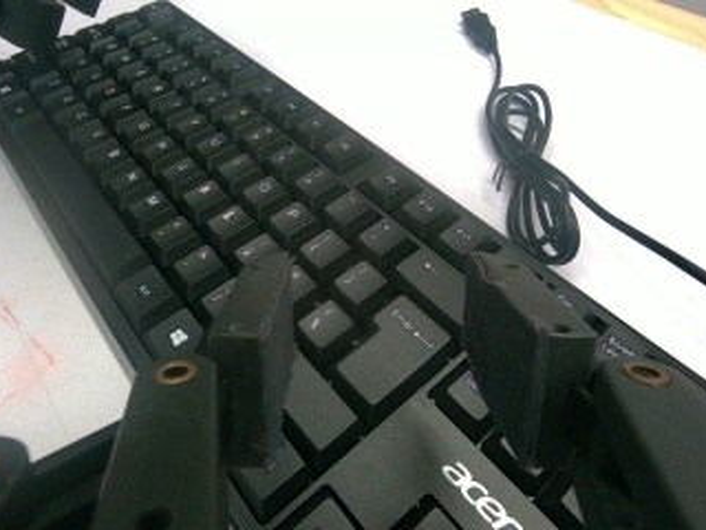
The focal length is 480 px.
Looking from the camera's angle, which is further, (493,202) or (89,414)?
(493,202)

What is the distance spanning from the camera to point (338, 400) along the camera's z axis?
0.137 meters

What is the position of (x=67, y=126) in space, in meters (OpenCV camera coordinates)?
(-0.132, -0.064, 0.216)

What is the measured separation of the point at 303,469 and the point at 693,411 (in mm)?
92

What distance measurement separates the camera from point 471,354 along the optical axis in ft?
0.331

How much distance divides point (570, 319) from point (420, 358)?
7.1cm

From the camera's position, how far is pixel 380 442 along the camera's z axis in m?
0.132

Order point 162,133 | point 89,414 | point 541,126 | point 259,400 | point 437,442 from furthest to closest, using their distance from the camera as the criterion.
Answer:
point 541,126
point 162,133
point 89,414
point 437,442
point 259,400

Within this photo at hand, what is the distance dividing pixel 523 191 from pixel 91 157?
0.190 metres

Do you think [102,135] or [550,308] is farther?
[102,135]

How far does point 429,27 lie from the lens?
31.5 centimetres

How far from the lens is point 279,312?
0.083 m

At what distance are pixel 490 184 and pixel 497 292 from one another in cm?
14.8

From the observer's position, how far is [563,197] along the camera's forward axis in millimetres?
183

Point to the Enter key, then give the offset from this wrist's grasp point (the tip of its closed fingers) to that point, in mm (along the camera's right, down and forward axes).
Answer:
(389, 354), offset (6, 20, 32)

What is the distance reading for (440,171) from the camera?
0.750 feet

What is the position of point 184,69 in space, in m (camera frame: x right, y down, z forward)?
(-0.087, -0.100, 0.243)

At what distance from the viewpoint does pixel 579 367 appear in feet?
0.241
